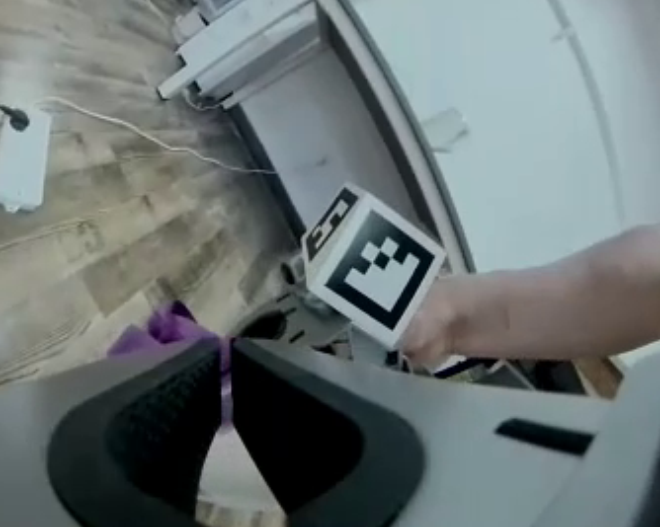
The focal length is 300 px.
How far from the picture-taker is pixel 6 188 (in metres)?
0.274

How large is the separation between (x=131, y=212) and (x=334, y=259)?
2.048ft

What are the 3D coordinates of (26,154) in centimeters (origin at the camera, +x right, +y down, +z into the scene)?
(-49.9, -16.4, 31.1)

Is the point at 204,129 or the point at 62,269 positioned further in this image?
the point at 204,129

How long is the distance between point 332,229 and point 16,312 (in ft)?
1.512

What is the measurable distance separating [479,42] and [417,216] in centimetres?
102.1

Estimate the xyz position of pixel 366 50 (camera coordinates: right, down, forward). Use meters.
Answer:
(0.156, -0.647, 0.823)

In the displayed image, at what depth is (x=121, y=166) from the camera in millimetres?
586

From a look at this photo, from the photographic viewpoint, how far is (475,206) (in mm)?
1762

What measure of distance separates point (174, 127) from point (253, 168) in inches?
28.52

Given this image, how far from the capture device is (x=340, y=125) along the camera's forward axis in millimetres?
1588

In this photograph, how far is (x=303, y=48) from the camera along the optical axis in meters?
1.357

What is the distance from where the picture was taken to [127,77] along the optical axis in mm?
689

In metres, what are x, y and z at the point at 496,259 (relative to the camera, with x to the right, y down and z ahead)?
(1.018, 0.007, 1.882)

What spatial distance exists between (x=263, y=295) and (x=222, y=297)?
0.961 ft

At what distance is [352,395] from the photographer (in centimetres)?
7.8

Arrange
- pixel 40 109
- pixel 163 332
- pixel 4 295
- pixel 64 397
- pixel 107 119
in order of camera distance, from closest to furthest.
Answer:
pixel 64 397 < pixel 163 332 < pixel 4 295 < pixel 40 109 < pixel 107 119

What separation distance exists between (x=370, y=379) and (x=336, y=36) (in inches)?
55.84

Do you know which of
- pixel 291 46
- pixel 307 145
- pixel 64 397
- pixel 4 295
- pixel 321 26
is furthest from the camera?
pixel 307 145

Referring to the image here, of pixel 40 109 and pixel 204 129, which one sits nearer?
pixel 40 109

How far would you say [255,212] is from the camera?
4.560 ft

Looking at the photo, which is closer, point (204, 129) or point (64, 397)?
point (64, 397)

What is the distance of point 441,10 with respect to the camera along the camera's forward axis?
132.6 cm
